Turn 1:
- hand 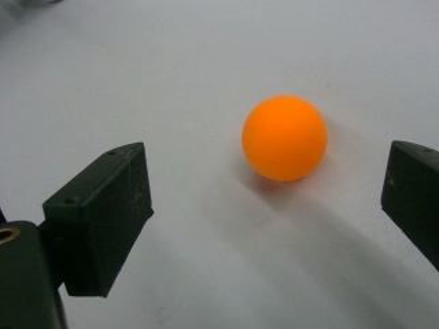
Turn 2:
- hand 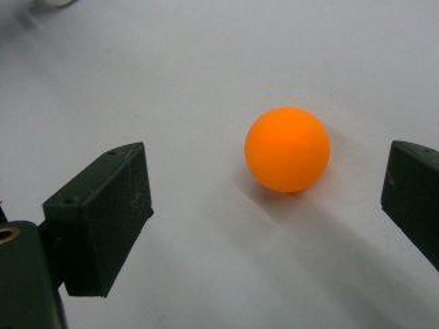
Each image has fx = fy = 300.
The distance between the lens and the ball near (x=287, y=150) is 127mm.
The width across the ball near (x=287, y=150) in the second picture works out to 38mm.
